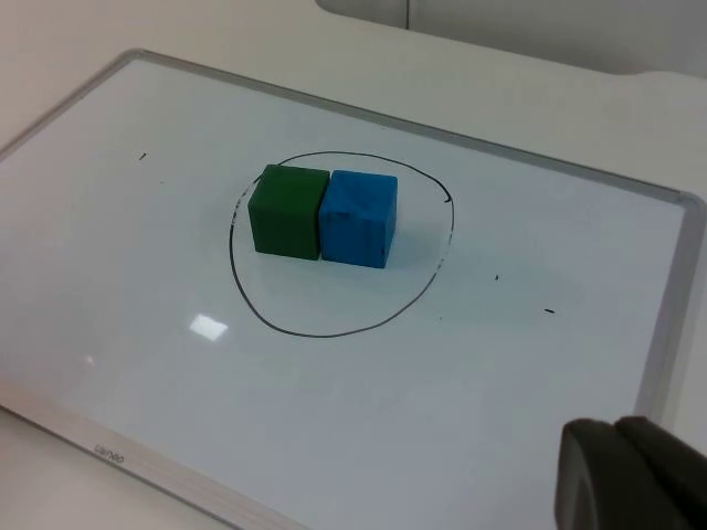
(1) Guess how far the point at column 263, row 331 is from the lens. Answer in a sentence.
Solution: The depth of the point at column 263, row 331 is 0.465 m.
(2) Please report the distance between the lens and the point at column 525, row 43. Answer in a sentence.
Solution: The point at column 525, row 43 has a depth from the camera of 0.746 m.
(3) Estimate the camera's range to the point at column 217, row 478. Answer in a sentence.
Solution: The camera is separated from the point at column 217, row 478 by 0.394 m.
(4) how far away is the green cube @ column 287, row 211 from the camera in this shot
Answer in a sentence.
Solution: The green cube @ column 287, row 211 has a depth from the camera of 0.473 m.
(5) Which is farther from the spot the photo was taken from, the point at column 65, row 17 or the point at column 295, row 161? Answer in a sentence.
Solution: For the point at column 65, row 17 versus the point at column 295, row 161, the deeper object is the point at column 65, row 17.
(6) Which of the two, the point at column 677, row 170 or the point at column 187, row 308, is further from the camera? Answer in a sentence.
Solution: Given the point at column 677, row 170 and the point at column 187, row 308, the farther one from the lens is the point at column 677, row 170.
